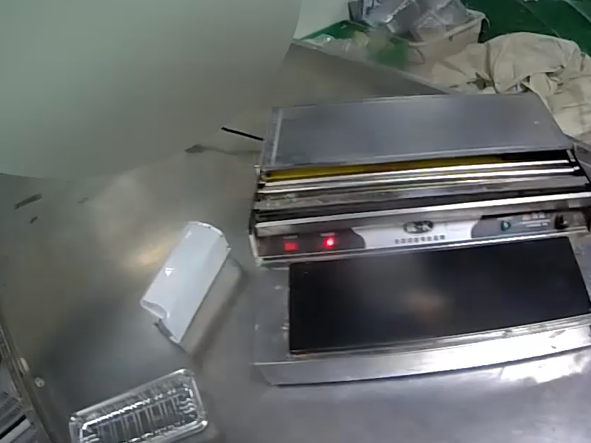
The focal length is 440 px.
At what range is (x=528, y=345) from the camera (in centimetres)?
51.1

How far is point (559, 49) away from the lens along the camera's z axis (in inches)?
60.69

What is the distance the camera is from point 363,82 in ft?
3.782

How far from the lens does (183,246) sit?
2.363 ft

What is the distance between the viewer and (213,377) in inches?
24.55

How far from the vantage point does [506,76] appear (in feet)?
5.432

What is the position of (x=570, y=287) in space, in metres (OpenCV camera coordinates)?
(0.370, 0.094, 0.511)

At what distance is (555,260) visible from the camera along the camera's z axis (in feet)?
1.729

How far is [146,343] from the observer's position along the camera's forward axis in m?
0.686

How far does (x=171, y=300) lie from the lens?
2.191 ft
